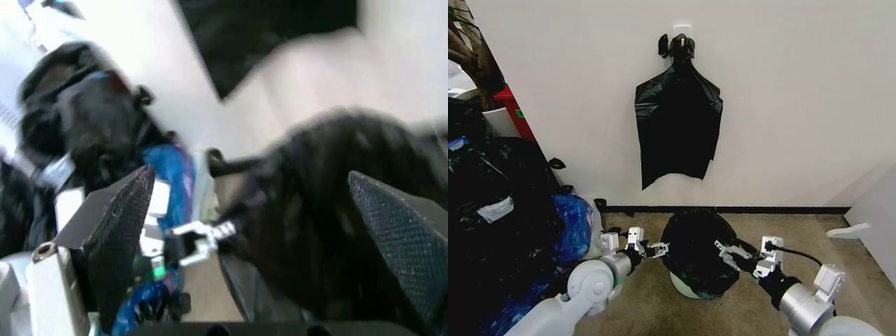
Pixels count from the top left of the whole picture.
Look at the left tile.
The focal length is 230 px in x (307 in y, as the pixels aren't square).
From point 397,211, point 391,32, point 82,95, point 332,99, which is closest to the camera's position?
point 397,211

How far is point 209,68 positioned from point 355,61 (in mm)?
309

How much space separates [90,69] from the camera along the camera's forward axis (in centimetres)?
94.6

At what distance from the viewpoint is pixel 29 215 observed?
764 millimetres

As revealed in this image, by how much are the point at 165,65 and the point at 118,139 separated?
226 millimetres

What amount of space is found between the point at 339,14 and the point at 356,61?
0.368 ft

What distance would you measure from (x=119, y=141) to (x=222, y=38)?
1.418 feet

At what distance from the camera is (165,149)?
2.566 feet

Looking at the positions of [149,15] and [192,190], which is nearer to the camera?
[149,15]

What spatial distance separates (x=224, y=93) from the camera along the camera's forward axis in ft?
1.57

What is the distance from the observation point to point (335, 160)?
34.2 centimetres

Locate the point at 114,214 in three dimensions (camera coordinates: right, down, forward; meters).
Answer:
(-0.040, 0.013, 0.083)

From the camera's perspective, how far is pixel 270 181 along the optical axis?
0.35 meters

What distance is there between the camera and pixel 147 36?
0.62 meters

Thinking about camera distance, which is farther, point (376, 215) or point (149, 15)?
point (149, 15)

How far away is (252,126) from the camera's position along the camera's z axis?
69.4 cm

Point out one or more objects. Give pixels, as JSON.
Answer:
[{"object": "bag", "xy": [329, 203]}]

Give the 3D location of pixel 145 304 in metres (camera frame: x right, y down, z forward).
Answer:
(-0.237, 0.316, 0.697)
